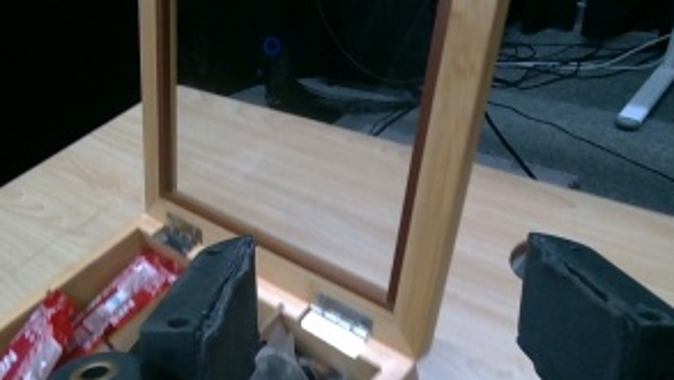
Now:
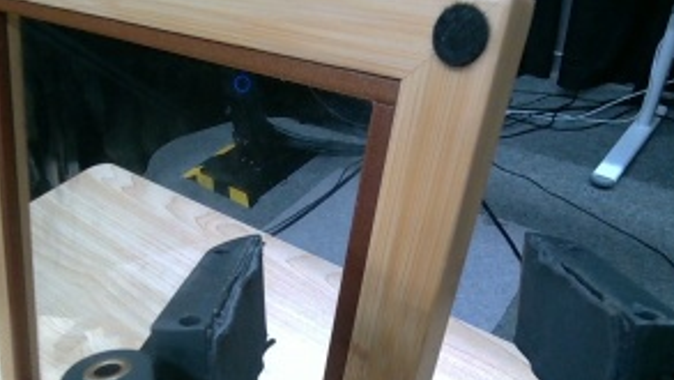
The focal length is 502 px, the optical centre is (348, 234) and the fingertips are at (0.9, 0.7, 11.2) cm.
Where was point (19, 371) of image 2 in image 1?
[163, 182]
